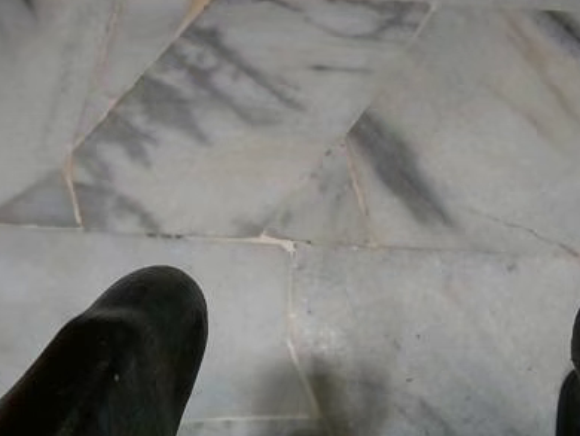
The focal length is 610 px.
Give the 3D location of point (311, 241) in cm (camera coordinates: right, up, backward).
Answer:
(2.6, -2.8, -68.4)

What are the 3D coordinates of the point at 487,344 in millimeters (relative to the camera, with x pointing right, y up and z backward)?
(218, -140, -644)

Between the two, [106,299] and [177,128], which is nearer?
[106,299]

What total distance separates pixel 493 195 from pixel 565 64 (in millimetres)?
192

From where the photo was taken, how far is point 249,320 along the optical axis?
2.192 ft

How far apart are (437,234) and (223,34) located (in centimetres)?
35.1

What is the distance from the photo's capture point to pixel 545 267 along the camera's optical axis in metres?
0.66

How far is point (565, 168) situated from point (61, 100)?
59.8cm

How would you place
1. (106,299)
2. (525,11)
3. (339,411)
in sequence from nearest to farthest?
1. (106,299)
2. (339,411)
3. (525,11)

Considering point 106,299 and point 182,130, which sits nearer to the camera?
point 106,299

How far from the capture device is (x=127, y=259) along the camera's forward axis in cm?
69.4

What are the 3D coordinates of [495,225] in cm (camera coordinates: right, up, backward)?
(23.7, -0.9, -67.4)

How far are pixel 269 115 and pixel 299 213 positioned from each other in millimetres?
124

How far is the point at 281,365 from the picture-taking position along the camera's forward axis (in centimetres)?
65.4

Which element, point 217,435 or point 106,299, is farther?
point 217,435

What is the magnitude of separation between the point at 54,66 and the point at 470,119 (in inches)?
19.62

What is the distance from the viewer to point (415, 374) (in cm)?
64.2

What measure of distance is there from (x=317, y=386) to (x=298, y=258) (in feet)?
0.47

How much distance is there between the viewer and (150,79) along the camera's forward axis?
0.74 meters

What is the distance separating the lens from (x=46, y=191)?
28.35 inches

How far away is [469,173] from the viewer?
0.69 metres

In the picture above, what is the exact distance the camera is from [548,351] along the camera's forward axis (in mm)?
638

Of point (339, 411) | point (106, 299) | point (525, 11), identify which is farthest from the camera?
point (525, 11)
